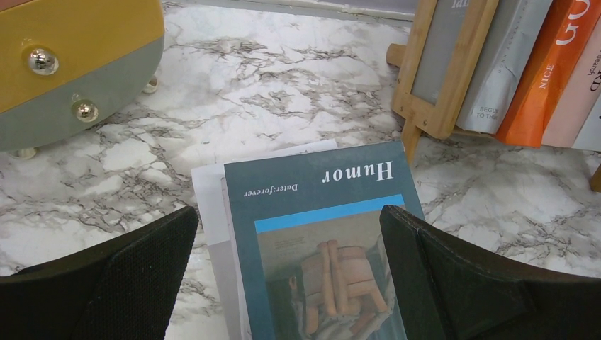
Which side would I find the pink book at <581, 92> on relative to my fingers, left or right?
A: left
B: right
Answer: B
Check whether the teal book at <310, 198> lies right of the TCP.
A: Yes
B: No
Answer: A
Work out how far the gripper fingertips are from the white book at <518, 17>.
A: 474mm
B: 282mm
Answer: B
how far do the fingers have to go forward to get to the pink book at <581, 92>
A: 167mm
B: 253mm
Answer: A
Compute the distance along the gripper's forward axis from the finger tips to the teal book at <310, 198>.
A: 555mm
B: 285mm
C: 75mm
D: 146mm
Answer: C
